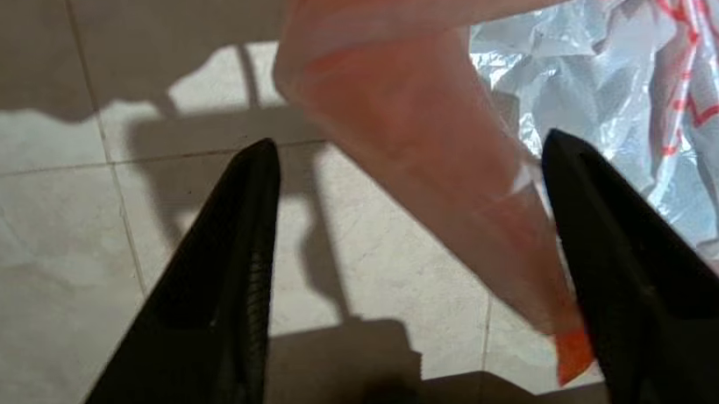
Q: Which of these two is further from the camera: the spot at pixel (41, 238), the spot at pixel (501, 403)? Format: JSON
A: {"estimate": "spot at pixel (501, 403)"}
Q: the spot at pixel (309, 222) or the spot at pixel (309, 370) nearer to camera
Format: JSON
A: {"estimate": "spot at pixel (309, 222)"}
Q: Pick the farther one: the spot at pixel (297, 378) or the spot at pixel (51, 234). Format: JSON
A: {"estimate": "spot at pixel (297, 378)"}
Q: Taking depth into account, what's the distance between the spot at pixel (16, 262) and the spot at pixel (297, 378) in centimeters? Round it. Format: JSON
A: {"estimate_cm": 27}
